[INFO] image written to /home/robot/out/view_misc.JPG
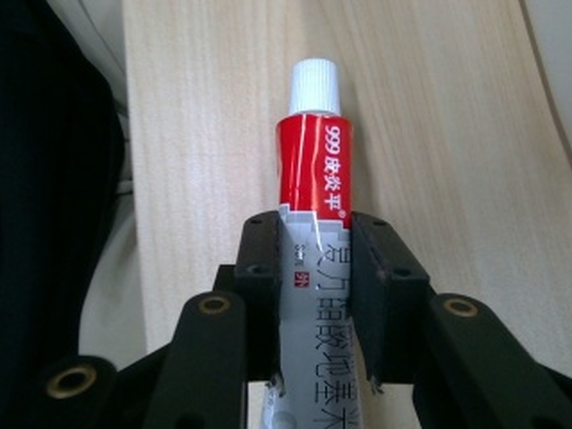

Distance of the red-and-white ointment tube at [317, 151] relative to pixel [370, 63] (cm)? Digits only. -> 6.4
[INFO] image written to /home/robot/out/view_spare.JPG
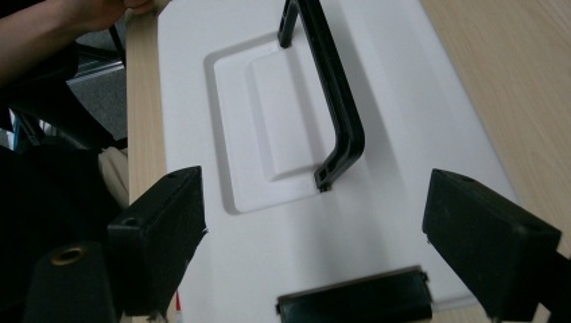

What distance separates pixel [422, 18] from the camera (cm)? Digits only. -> 17.4
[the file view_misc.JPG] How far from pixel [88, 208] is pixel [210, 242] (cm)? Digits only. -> 10.8
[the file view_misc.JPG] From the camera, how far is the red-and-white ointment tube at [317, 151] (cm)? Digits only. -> 8.6
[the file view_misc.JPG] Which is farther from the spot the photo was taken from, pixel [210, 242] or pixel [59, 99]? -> pixel [59, 99]
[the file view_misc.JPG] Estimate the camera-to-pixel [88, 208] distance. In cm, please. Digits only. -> 20.1
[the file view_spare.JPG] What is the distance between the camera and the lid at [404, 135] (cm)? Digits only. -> 15.4
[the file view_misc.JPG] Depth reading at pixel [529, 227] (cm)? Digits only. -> 11.8
